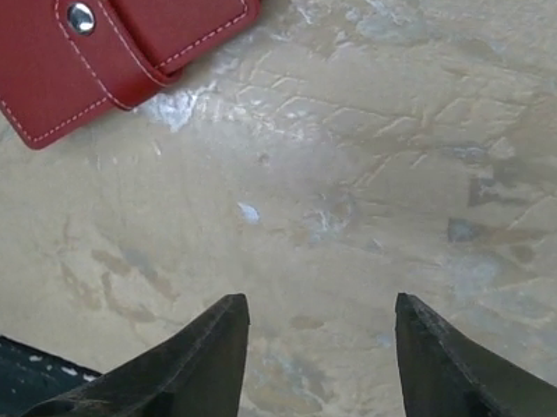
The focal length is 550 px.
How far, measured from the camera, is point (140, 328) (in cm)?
24.9

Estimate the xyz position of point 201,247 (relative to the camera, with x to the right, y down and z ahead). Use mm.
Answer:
(-30, 16, 219)

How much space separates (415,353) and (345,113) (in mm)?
90

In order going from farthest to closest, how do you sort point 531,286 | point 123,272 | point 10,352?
point 10,352 > point 123,272 > point 531,286

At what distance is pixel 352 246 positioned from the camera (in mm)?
194

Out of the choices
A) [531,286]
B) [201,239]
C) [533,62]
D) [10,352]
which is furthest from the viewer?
[10,352]

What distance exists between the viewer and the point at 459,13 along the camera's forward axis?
15.5 cm

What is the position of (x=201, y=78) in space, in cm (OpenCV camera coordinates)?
(-2.6, -4.4, 19.2)

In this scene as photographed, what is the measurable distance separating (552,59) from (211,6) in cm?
9.8

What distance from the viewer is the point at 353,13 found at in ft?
0.543

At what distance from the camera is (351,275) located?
199mm

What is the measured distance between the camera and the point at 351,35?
168 mm

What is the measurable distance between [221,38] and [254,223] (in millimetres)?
69

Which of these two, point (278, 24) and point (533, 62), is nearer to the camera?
point (533, 62)

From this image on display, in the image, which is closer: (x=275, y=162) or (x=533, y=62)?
(x=533, y=62)

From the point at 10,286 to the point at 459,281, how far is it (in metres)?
0.210

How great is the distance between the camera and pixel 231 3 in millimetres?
161

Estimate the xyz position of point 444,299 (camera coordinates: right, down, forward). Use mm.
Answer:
(59, 32, 188)

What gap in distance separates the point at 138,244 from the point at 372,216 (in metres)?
0.100

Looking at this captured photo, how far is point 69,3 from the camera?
0.176 metres

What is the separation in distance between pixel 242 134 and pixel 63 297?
0.420 feet

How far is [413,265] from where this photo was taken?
0.188m
